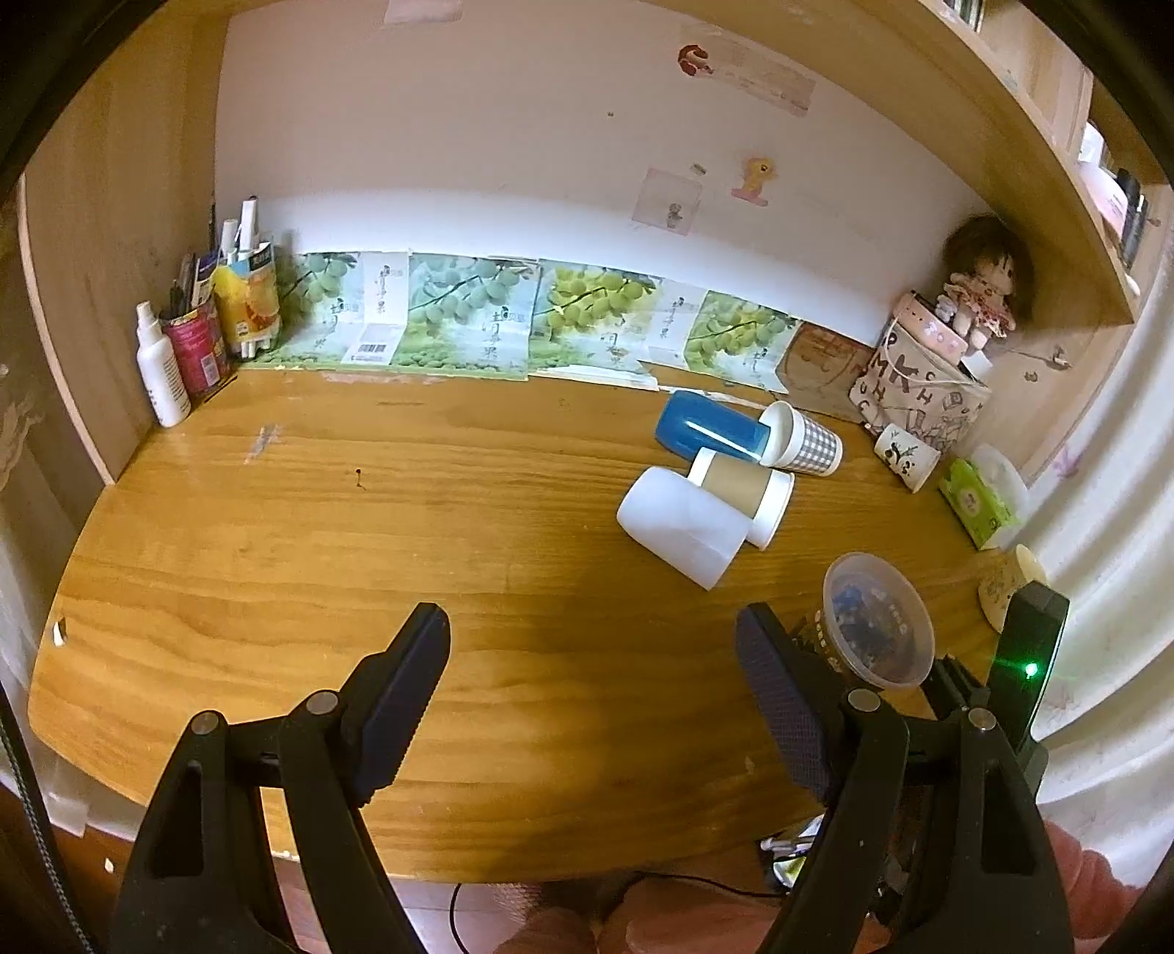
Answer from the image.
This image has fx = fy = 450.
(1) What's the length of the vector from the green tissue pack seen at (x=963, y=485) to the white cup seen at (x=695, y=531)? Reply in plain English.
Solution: From the green tissue pack seen at (x=963, y=485) to the white cup seen at (x=695, y=531) it is 0.506 meters.
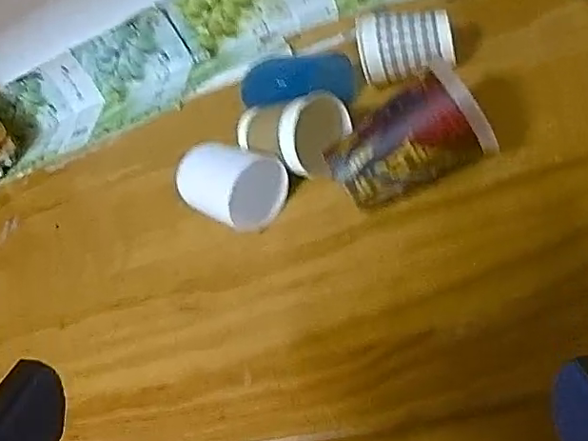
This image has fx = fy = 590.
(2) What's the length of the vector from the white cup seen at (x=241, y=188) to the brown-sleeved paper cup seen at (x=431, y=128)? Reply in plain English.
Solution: From the white cup seen at (x=241, y=188) to the brown-sleeved paper cup seen at (x=431, y=128) it is 0.157 meters.
